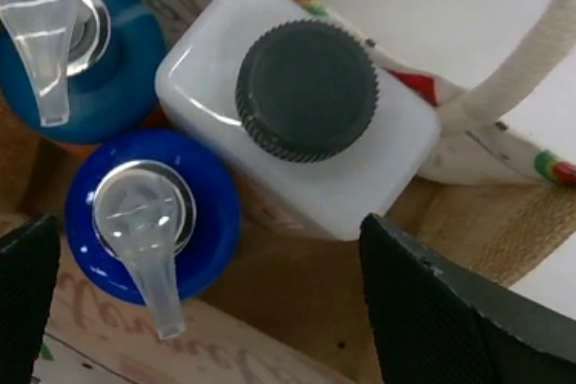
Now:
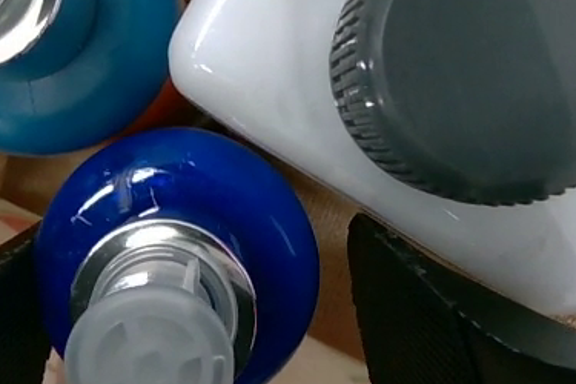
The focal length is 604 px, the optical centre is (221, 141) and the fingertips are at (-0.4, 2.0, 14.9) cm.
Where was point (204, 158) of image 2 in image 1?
[171, 148]
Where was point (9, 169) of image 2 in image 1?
[30, 188]
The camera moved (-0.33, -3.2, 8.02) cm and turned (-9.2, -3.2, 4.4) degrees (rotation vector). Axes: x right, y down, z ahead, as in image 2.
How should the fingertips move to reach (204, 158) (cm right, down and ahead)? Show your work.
In image 1: (171, 148)
Lens distortion: small
Corrected for the turn = (171, 148) rotated by (9.2, 3.2, -4.4) degrees = (201, 53)
Parallax in y = 53 - 158 = -105 px
Pixels from centre = 53 - 141 = -88 px
Depth = (focal length * move down - pixels from centre * move ahead) / parallax = (604 * (-3.2) - (-88) * 8.02) / (-105) = (-1932.8 - (-705.76)) / (-105) = -1227.04 / (-105) = 11.7 cm
Right of the camera = (x - centre x) * depth / focal length = (204 - 221) * 11.7 / 604 = -0.3 cm
Down from the camera = (y - centre y) * depth / focal length = (158 - 141) * 11.7 / 604 = 0.3 cm
Offset = (right, down, depth) - fingertips = (-0.3, 0.3, 11.7) - (-0.4, 2.0, 14.9) = (0.1, -1.7, -3.2) cm
Between the fingers? no
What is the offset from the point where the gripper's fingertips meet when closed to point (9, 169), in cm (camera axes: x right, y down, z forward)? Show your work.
In image 1: (30, 188)
Lens distortion: small
Corrected for the turn = (30, 188) rotated by (9.2, 3.2, -4.4) degrees = (67, 104)
Parallax in y = 104 - 169 = -65 px
Pixels from centre = 104 - 141 = -37 px
Depth = (focal length * move down - pixels from centre * move ahead) / parallax = (604 * (-3.2) - (-37) * 8.02) / (-65) = (-1932.8 - (-296.74)) / (-65) = -1636.06 / (-65) = 25.2 cm
Right of the camera = (x - centre x) * depth / focal length = (9 - 221) * 25.2 / 604 = -8.8 cm
Down from the camera = (y - centre y) * depth / focal length = (169 - 141) * 25.2 / 604 = 1.2 cm
Offset = (right, down, depth) - fingertips = (-8.8, 1.2, 25.2) - (-0.4, 2.0, 14.9) = (-8.4, -0.8, 10.3) cm
Between the fingers? no
